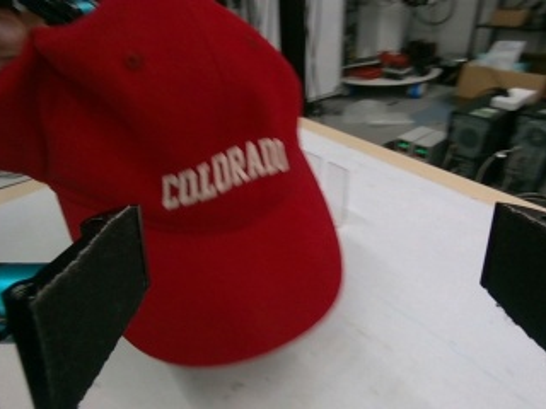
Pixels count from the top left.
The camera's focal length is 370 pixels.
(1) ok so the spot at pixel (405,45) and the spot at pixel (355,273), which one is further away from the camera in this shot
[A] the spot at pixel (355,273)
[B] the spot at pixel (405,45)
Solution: B
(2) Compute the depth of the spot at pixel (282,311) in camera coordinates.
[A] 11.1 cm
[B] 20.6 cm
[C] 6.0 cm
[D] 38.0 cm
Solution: B
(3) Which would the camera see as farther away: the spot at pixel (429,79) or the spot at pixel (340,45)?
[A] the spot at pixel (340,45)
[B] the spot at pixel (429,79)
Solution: B
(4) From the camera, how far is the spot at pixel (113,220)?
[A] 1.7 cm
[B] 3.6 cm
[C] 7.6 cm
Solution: C
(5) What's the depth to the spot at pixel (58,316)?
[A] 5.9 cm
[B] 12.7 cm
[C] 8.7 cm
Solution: A
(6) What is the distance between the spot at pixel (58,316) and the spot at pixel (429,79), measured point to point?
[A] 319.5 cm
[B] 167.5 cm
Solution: A
